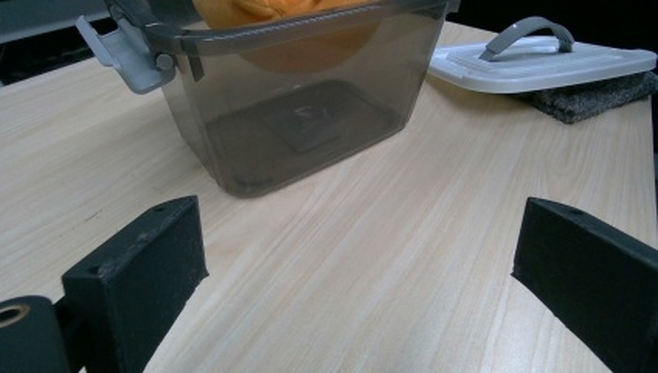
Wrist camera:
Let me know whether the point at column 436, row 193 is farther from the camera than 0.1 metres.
Yes.
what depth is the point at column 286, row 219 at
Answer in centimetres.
Close to 24.3 centimetres.
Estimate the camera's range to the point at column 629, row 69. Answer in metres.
Its depth is about 0.347 metres.
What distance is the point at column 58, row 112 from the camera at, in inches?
Around 13.2 inches.
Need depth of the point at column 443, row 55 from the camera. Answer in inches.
Maybe 16.3 inches.
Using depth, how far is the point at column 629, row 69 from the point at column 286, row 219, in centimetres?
It comes to 38.7 centimetres.
